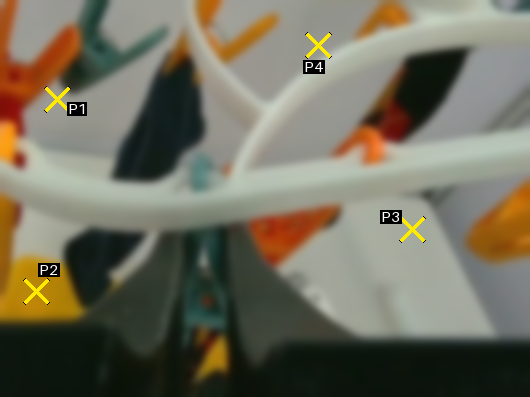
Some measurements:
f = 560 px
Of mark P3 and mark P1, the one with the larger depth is mark P3.
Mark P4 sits 74.2 centimeters from the camera.
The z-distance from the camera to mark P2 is 55.3 centimeters.
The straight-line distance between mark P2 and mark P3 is 60.1 centimeters.
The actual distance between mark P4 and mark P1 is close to 35.1 centimeters.
